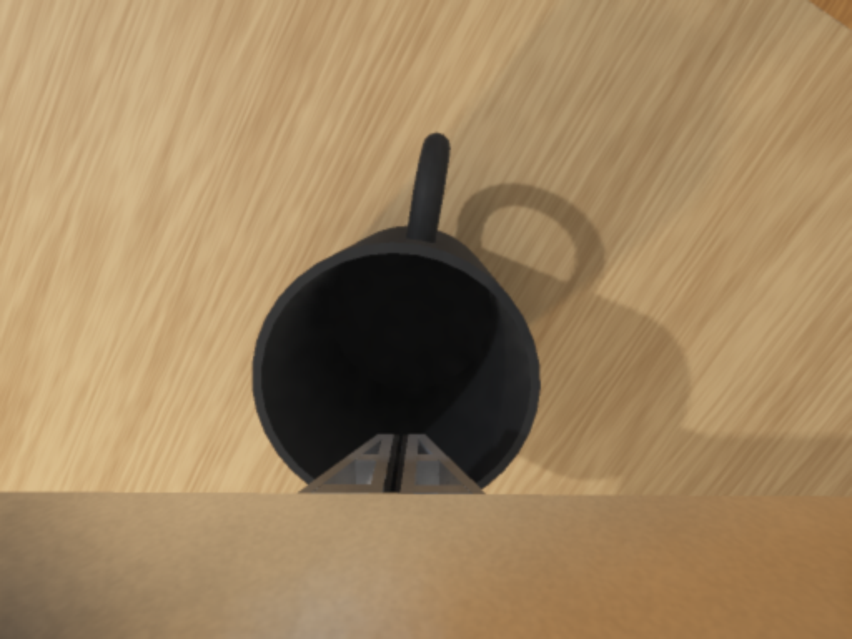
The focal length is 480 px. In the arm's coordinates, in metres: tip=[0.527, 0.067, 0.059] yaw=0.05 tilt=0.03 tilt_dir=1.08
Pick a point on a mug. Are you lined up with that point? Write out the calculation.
Mug: at (398, 348)
Going straight down, the gripper lands at: (417, 326)
Offset right in the picture ≈ -0.010 m
Offset up in the picture ≈ -0.013 m
Picture right, in the arm's axes = (cos(yaw), sin(yaw)) = (cos(0.05), sin(0.05)) = (0.999, 0.050)
Picture up, in the arm's axes = (-sin(yaw), cos(yaw)) = (-0.050, 0.999)
Move = offset right * picture right + offset up * picture up = -0.010 * (0.999, 0.050) + (-0.013) * (-0.050, 0.999) = (-0.009, -0.013) m
Target = tip + move = (0.527, 0.067) + (-0.009, -0.013) = (0.518, 0.054) m
Length of the move = sqrt((-0.009)^2 + (-0.013)^2) = 0.016 m
Lined up (within 0.02 m)? 0.016 < 0.02, so yes
